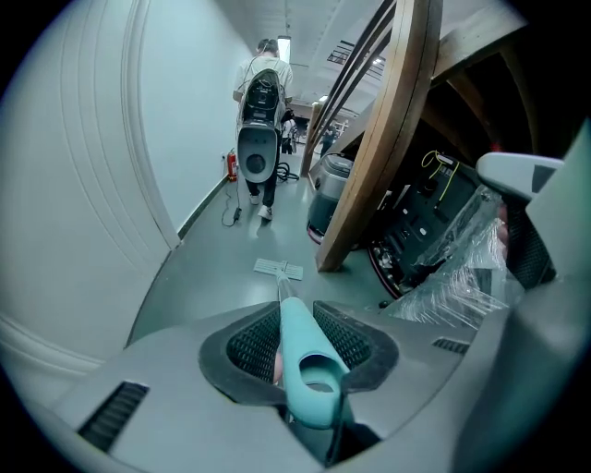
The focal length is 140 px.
Query: Find the distance between pixel (298, 147) and the camera. (Unit: centimeters)
Result: 380 cm
Query: Pixel (319, 115) and pixel (349, 262): which is further from the camera?
Result: Pixel (319, 115)
Query: How far does pixel (366, 264) lie from the point of view of this shot in centimeters?
Result: 135 cm
Query: Need the closer of pixel (231, 148) and pixel (386, 292) to the camera.
Result: Pixel (386, 292)
Query: Let me know the depth of pixel (366, 305). (Unit: centimeters)
Result: 103 cm
Query: Pixel (319, 115) and pixel (349, 262): distance in centimeters?
Result: 230 cm
